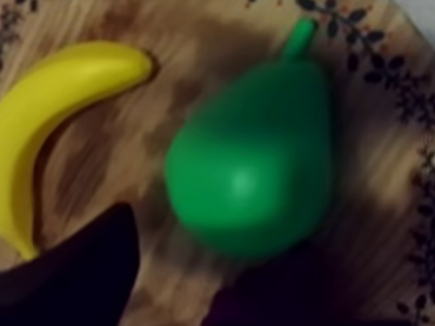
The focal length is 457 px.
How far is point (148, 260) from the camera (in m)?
0.24
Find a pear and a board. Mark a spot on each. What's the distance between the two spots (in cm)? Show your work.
Pear: at (253, 173), depth ≈ 16.4 cm
Board: at (235, 7), depth ≈ 20.4 cm
Gap in the image plane ≈ 7.2 cm
Depth gap = 20.4 - 16.4 = 4.0 cm
Distance = √(gap in the image plane² + depth gap²) = √(7.2² + 4.0²) = 8.2 cm
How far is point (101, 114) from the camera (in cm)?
23.3
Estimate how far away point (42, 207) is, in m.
0.25
